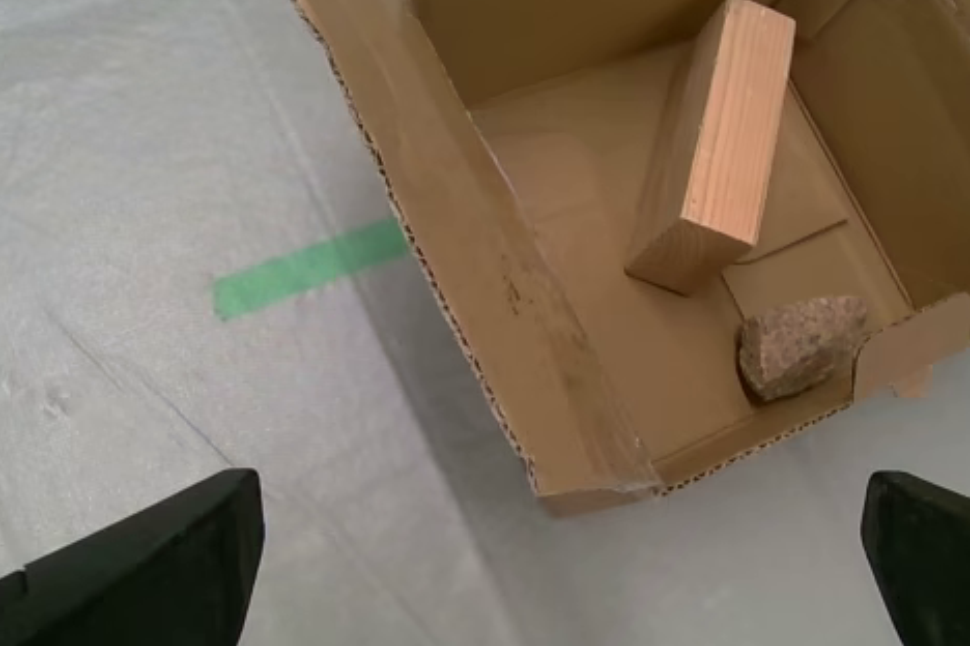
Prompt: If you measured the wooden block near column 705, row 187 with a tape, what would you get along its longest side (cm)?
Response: 14cm

